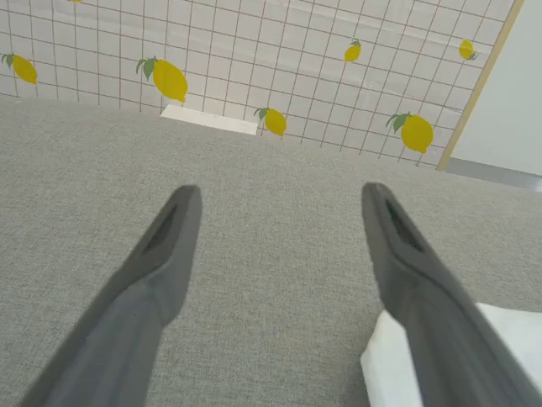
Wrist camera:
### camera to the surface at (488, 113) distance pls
Approximately 109.9 cm

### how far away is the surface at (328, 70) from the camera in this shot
Approximately 89.0 cm

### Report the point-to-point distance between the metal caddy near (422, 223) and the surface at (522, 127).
No metal caddy visible

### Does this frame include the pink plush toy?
No

